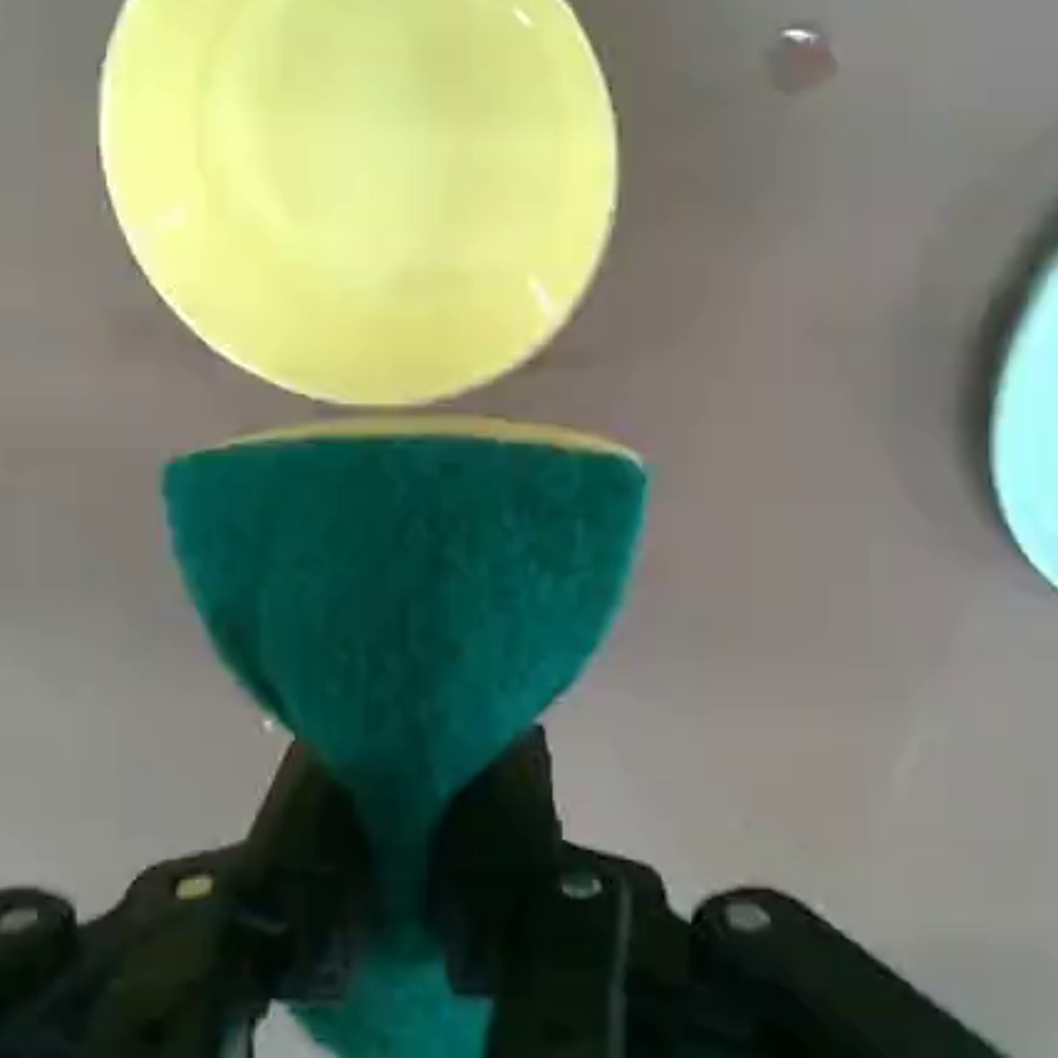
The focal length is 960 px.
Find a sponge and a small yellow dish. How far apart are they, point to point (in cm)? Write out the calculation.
Sponge: at (405, 581), depth ~ 11.9 cm
Small yellow dish: at (360, 127), depth ~ 25.2 cm
Gap in the image plane ~ 10.7 cm
Depth gap = 25.2 - 11.9 = 13.3 cm
Distance = sqrt(gap in the image plane**2 + depth gap**2) = sqrt(10.7**2 + 13.3**2) = 17.1 cm
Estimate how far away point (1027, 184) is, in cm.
25.5
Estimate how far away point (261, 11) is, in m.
0.23
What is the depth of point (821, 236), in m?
0.27
